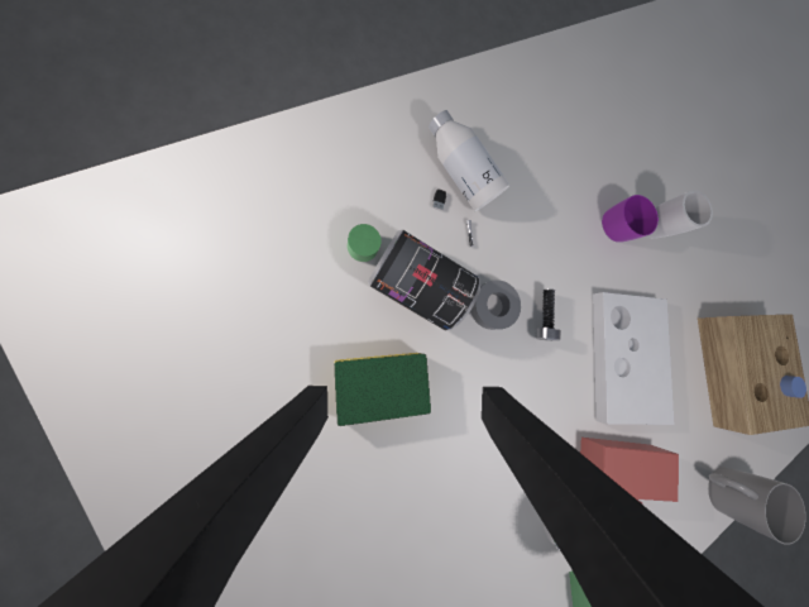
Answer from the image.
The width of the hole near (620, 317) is 1.3 inches.
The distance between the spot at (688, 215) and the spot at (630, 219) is 3.0 inches.
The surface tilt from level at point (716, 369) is 90 degrees.
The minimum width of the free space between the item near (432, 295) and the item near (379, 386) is 1.4 inches.
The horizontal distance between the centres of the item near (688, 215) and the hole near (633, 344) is 7.9 inches.
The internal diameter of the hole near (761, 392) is 1.1 inches.
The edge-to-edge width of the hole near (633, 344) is 0.8 inches.
